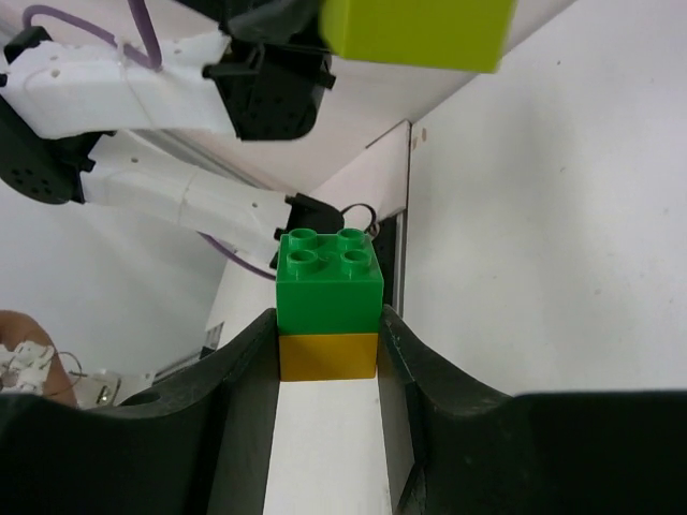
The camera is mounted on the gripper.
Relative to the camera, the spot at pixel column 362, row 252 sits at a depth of 13 cm.
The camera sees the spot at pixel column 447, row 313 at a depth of 42 cm.
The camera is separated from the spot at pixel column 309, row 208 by 46 cm.
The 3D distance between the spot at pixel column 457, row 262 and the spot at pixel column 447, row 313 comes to 6 cm.
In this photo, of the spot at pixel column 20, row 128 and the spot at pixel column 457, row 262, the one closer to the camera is the spot at pixel column 20, row 128.
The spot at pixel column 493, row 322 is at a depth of 37 cm.
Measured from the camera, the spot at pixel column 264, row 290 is 81 cm away.
